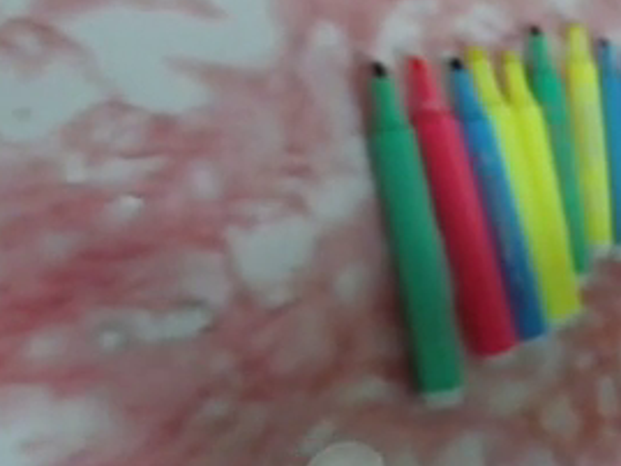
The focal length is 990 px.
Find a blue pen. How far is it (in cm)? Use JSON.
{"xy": [479, 137], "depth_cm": 37.6}
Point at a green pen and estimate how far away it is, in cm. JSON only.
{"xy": [409, 211], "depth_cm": 34.0}
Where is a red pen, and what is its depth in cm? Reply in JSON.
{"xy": [485, 319], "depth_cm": 36.8}
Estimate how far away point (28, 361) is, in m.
0.239
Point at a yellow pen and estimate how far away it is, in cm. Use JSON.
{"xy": [555, 275], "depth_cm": 40.2}
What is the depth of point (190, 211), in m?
0.282
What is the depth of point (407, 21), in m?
0.371
